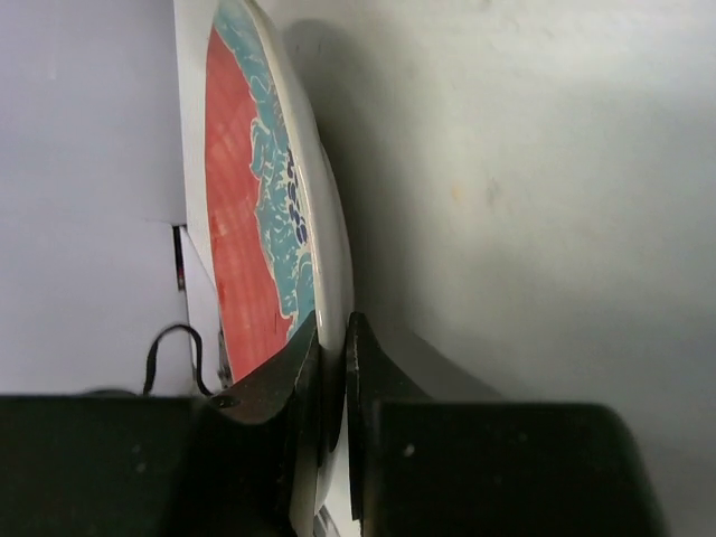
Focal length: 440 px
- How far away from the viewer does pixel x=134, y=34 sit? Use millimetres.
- 459 millimetres
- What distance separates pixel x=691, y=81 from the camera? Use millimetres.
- 70 millimetres
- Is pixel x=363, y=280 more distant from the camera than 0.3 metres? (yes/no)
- no
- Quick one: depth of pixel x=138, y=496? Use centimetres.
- 3.2 centimetres
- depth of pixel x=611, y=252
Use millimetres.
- 85 millimetres
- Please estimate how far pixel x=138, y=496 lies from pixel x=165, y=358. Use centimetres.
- 67.6 centimetres
